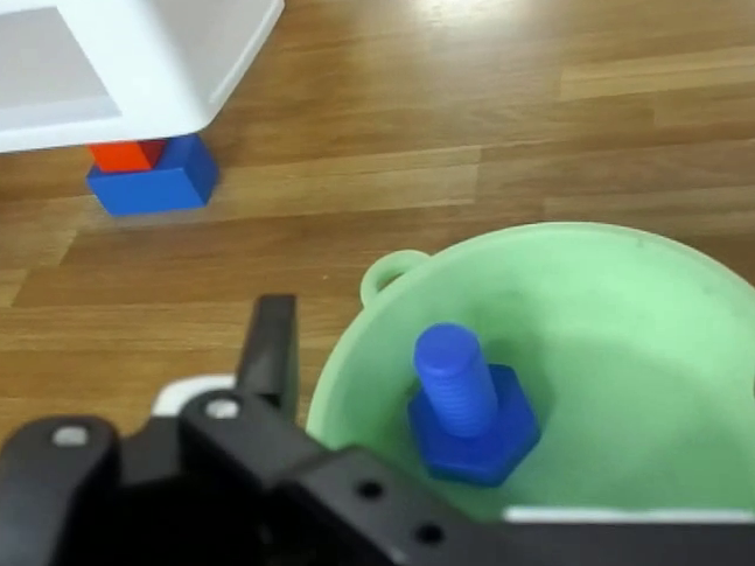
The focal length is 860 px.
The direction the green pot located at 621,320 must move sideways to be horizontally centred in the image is left.
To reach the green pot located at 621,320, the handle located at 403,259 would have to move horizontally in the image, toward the right.
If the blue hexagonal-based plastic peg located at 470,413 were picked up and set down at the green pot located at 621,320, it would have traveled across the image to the right.
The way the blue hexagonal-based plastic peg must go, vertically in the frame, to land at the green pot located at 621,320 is up.
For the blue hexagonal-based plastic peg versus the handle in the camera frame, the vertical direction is down.
